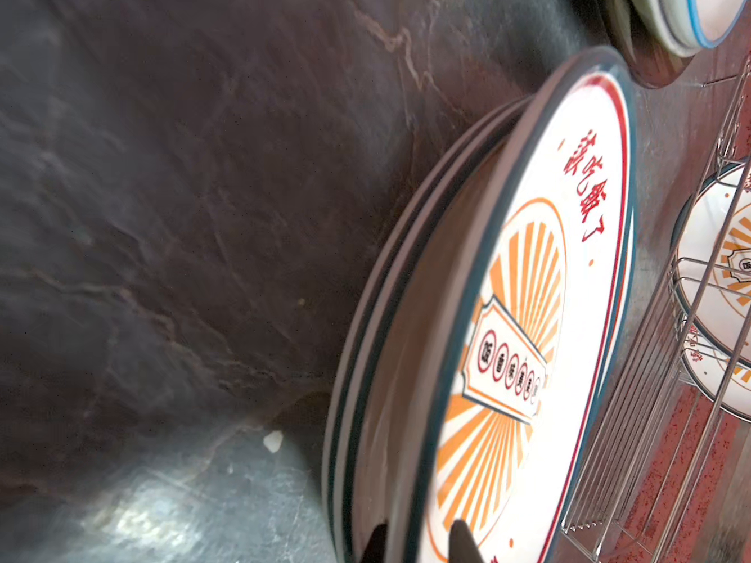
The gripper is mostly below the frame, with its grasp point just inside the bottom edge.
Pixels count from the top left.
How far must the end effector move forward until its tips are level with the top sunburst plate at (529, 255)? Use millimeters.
around 73 millimeters
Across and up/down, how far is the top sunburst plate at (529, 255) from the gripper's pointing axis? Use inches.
right 1.6 inches, then up 1.9 inches
